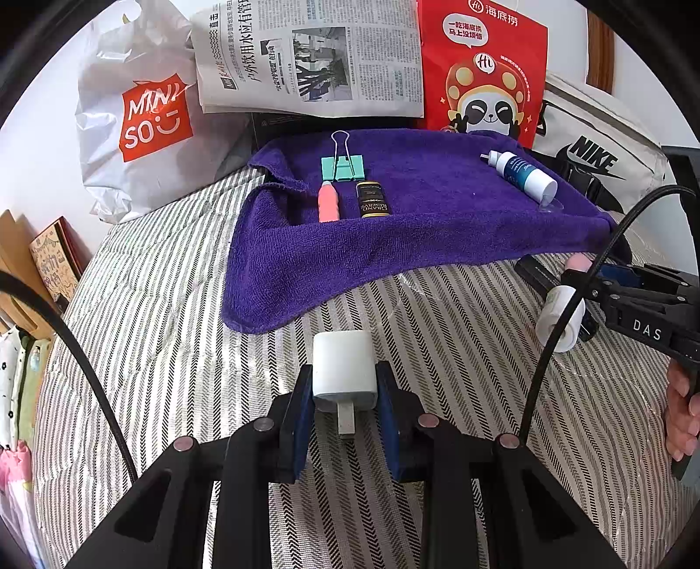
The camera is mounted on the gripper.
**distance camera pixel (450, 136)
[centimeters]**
28.4 cm

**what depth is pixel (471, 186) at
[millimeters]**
242 mm

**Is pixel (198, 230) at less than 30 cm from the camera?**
yep

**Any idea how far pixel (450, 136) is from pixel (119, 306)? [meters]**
0.411 m

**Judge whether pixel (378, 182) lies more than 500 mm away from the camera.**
nope

